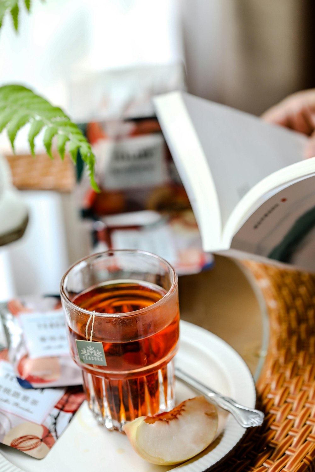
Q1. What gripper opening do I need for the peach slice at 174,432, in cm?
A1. approximately 3.3cm

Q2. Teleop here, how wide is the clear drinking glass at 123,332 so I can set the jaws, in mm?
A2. approximately 74mm

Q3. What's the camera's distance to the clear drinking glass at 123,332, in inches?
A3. approximately 17.3in

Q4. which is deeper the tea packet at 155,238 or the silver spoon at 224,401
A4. the tea packet

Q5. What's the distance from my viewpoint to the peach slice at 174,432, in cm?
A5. approximately 44.4cm

